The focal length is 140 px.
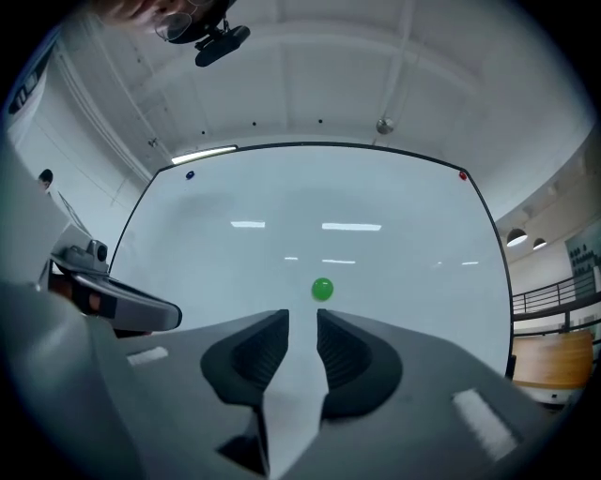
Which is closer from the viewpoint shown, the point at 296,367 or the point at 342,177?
the point at 296,367

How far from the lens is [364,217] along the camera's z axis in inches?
13.37

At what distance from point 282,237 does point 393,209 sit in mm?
312

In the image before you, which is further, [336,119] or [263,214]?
[336,119]

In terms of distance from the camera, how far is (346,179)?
1.325ft

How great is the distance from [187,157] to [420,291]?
2.760m

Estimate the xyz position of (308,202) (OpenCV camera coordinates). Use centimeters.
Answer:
(1.9, -9.4, 36.3)

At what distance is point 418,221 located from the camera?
1.092ft

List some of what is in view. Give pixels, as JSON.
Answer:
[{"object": "magnet", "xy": [323, 289]}]

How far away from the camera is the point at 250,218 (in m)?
0.341

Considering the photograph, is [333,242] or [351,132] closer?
[333,242]

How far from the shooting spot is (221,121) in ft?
6.153

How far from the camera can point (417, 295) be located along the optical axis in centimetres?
24.4

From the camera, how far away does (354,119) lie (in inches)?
69.10

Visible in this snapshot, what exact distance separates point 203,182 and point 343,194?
1.514 ft

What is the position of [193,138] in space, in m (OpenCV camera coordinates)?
(-2.137, -1.991, 2.084)

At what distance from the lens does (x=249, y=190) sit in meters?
0.388

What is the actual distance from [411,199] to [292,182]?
1.224 feet
